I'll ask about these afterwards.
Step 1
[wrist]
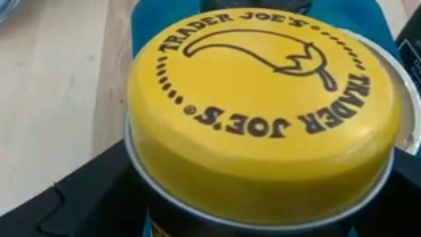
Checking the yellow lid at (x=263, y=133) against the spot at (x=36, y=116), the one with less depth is the yellow lid at (x=263, y=133).
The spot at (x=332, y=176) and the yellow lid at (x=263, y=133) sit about 12 millimetres from each other.
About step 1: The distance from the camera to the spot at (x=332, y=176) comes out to 63 millimetres.
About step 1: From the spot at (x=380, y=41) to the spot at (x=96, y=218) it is 180 millimetres.
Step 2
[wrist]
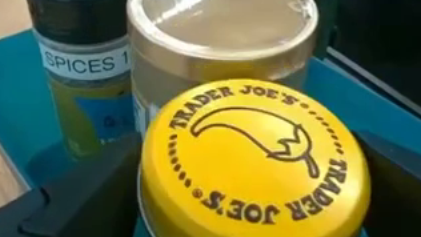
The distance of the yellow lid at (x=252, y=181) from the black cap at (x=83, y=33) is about 97 millimetres.
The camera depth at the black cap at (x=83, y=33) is 151 millimetres.
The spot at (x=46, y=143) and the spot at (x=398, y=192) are 187 millimetres apart.
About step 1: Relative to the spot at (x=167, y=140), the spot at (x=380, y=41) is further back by 142 millimetres.
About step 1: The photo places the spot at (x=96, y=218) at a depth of 68 millimetres.
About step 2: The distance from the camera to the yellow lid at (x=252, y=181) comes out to 81 millimetres.
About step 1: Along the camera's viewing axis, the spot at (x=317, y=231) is 72 millimetres out.
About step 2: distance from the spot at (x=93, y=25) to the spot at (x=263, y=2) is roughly 60 millimetres
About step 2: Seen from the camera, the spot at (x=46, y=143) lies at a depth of 226 millimetres.
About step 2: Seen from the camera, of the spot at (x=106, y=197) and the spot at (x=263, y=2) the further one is the spot at (x=263, y=2).
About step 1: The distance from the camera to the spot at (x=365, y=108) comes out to 68 millimetres.
